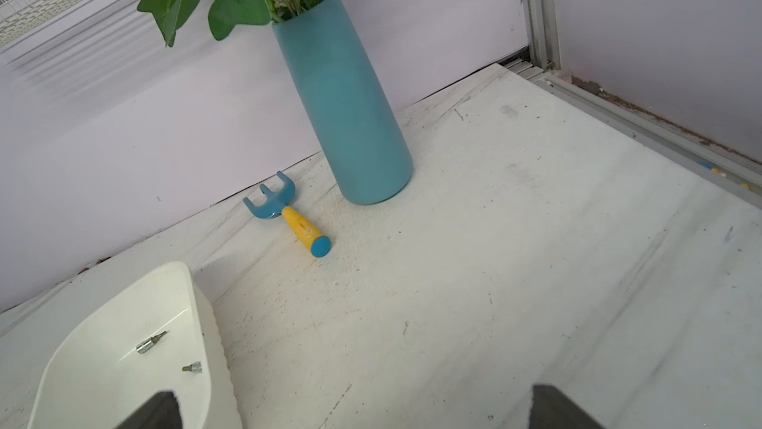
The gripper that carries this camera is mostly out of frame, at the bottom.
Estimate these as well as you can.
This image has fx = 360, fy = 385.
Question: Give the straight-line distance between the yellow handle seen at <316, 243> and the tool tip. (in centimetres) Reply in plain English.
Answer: The separation between the fingertips and the yellow handle seen at <316, 243> measures 31.4 cm.

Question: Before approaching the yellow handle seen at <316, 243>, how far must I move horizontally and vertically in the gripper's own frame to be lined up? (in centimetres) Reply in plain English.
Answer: In the gripper's frame, pointing the fingers straight at the yellow handle seen at <316, 243> calls for a shift of 4.2 cm left and 13.3 cm down.

